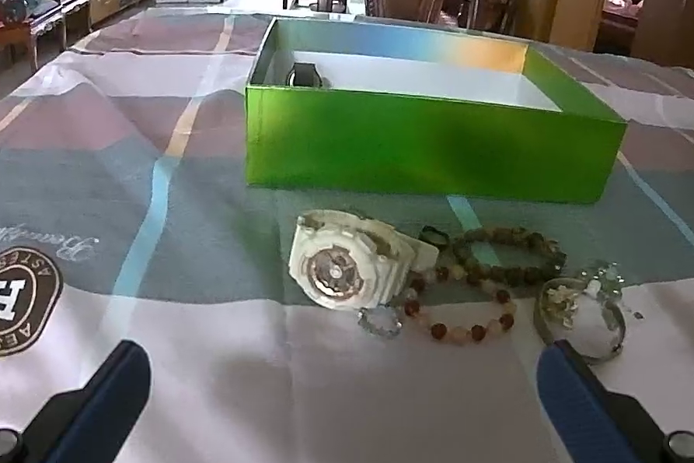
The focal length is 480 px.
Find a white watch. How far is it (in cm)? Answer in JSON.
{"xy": [351, 263], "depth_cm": 22.4}
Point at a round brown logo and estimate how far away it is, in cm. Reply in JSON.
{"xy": [1, 302], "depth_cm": 20.9}
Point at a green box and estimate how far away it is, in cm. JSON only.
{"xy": [360, 136], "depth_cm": 30.5}
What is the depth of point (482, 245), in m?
0.294
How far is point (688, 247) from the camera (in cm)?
31.1
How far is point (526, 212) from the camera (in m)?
0.330
